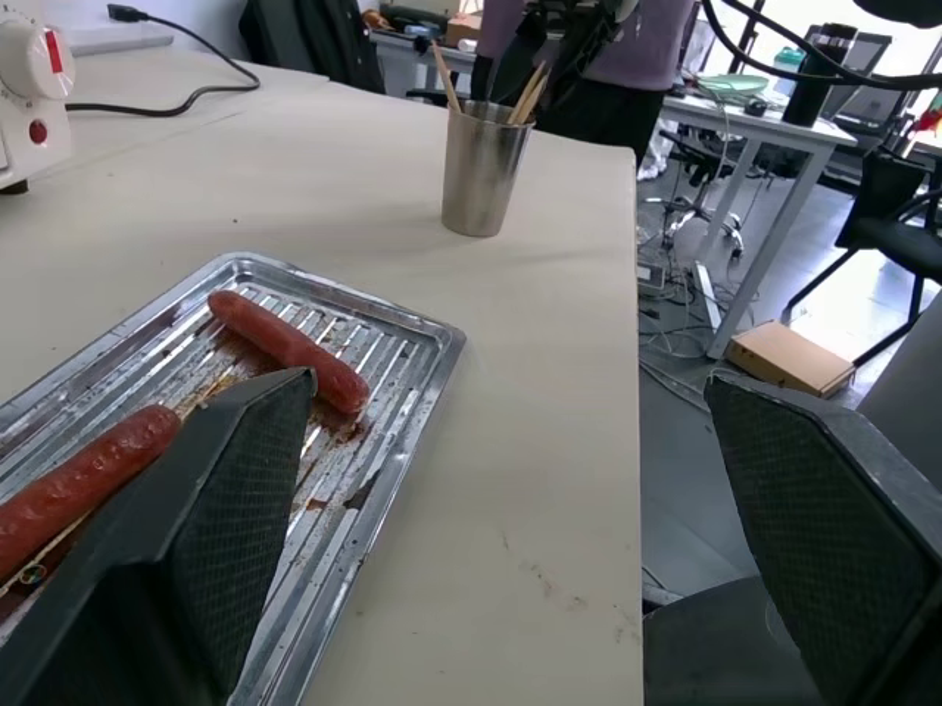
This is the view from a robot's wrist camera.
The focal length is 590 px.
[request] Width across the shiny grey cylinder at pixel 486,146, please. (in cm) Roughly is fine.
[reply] Approx. 5 centimetres.
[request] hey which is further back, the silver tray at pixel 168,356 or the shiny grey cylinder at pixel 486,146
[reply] The shiny grey cylinder.
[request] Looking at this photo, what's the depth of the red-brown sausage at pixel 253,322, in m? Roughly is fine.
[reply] Approx. 0.27 metres.
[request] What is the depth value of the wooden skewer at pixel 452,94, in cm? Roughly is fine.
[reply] Approx. 41 centimetres.
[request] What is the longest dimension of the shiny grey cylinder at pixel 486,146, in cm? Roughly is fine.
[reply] Approx. 9 centimetres.
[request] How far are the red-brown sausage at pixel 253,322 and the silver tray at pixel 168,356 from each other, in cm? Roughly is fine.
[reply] Approx. 4 centimetres.
